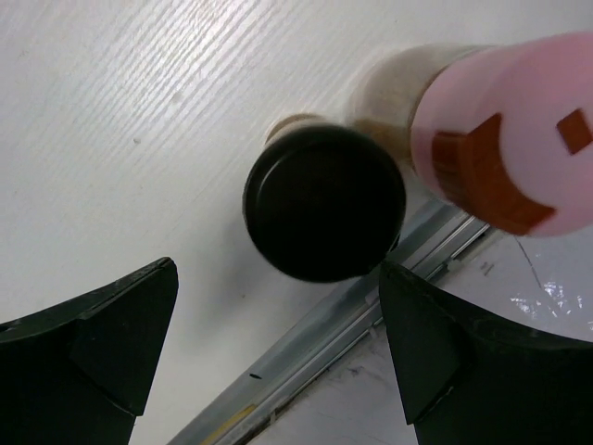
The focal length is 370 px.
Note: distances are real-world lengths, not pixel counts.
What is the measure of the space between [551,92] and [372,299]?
15.3cm

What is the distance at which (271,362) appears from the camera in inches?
8.91

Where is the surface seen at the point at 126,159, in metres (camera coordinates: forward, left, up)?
(0.183, 0.083, 0.033)

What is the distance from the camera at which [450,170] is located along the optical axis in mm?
91

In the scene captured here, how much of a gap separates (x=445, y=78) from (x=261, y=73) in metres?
0.097

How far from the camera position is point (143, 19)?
16.3 centimetres

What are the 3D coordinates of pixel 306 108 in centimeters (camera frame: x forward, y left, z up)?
(17.8, -0.8, 5.8)

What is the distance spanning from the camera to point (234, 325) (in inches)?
8.55

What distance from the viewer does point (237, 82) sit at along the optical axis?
0.173 meters

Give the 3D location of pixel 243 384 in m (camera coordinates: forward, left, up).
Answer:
(0.232, 0.030, -0.101)

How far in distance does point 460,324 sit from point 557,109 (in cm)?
5.2

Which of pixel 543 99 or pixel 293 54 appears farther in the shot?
pixel 293 54

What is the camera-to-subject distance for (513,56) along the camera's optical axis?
7.9cm

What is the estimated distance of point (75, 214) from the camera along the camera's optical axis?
192 mm

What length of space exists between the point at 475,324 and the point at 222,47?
0.155m

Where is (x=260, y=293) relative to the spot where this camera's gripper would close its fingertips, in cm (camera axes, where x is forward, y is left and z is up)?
(6.1, 1.1, -2.2)

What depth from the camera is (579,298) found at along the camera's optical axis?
0.215 metres

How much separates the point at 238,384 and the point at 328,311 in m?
0.077

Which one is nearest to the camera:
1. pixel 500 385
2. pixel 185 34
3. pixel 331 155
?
pixel 500 385

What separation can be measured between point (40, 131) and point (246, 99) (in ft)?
0.339

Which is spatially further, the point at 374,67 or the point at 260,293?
the point at 260,293

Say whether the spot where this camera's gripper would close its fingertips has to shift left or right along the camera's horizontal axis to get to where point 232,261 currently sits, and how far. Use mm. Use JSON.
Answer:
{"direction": "left", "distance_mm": 27}

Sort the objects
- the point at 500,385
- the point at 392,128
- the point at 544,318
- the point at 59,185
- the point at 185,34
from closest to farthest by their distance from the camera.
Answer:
the point at 500,385 < the point at 392,128 < the point at 185,34 < the point at 59,185 < the point at 544,318

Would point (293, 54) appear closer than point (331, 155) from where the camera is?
No

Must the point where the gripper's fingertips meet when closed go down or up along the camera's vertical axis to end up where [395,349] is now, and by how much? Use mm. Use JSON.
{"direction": "down", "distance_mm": 26}

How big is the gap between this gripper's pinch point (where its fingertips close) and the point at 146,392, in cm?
6.4

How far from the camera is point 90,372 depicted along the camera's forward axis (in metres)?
0.086
